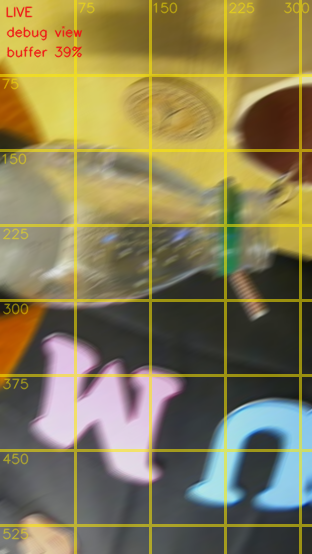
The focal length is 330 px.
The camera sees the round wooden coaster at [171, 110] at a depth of 289 millimetres.
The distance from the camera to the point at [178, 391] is 684 millimetres.
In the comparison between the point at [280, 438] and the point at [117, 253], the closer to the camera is the point at [117, 253].
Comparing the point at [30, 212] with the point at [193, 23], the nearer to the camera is the point at [30, 212].
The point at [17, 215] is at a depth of 99 millimetres.
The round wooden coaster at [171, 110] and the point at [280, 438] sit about 724 millimetres from each other.
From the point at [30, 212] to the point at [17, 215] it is 6 millimetres.
